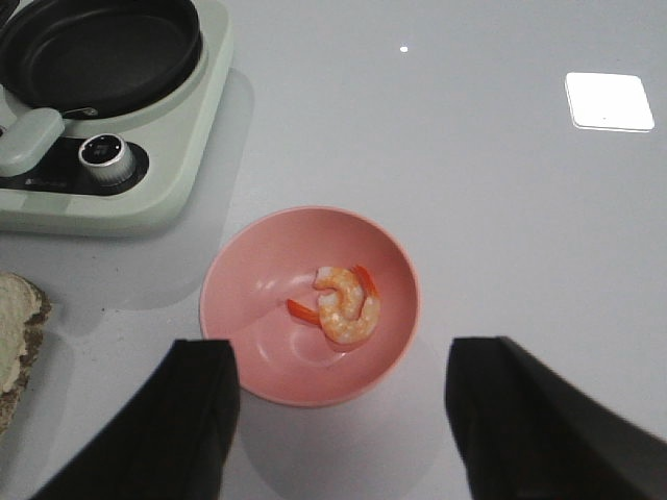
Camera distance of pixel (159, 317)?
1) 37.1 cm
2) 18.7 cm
1)
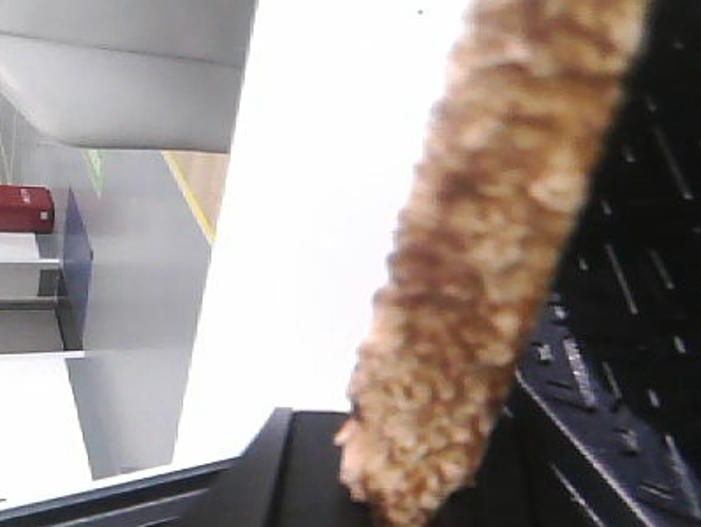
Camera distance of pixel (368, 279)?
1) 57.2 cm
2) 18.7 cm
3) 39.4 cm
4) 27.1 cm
3)
